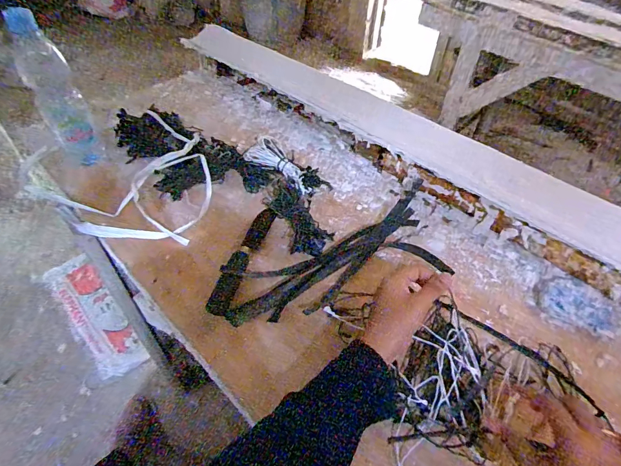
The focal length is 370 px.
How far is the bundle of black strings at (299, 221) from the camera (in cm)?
56.9
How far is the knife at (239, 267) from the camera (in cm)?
52.1
